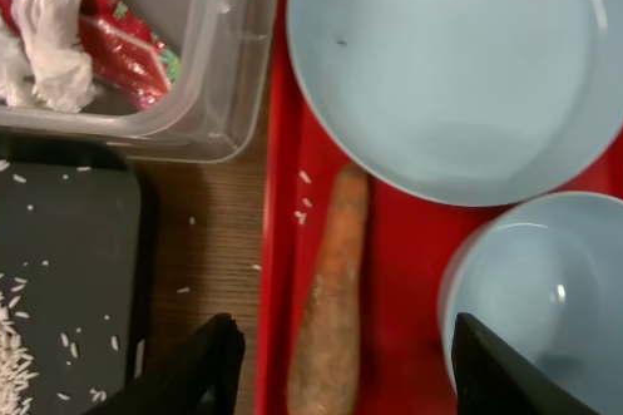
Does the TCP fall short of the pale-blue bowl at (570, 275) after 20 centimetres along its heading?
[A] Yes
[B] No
B
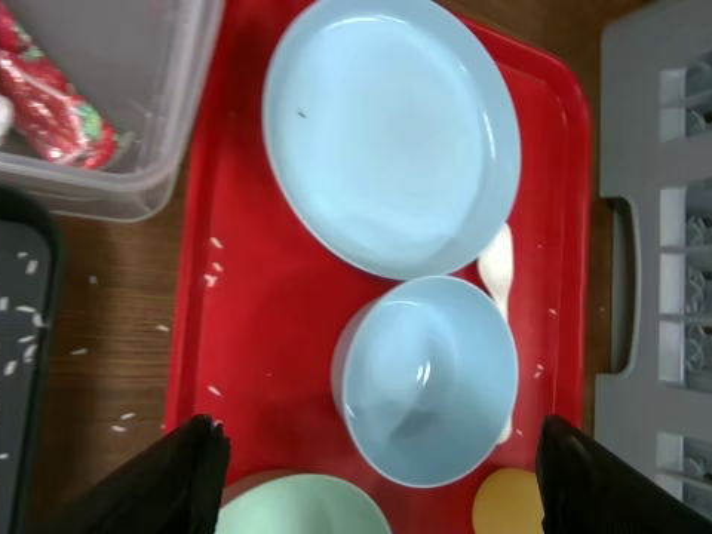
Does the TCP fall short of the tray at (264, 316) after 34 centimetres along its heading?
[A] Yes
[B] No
B
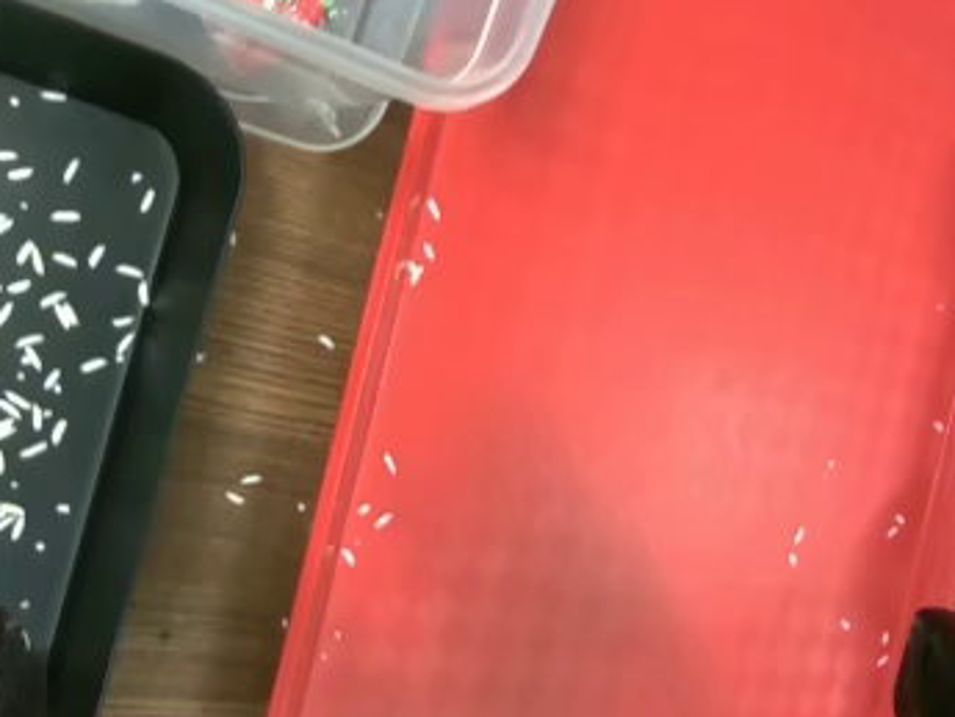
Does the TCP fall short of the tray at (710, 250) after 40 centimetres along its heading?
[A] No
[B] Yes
A
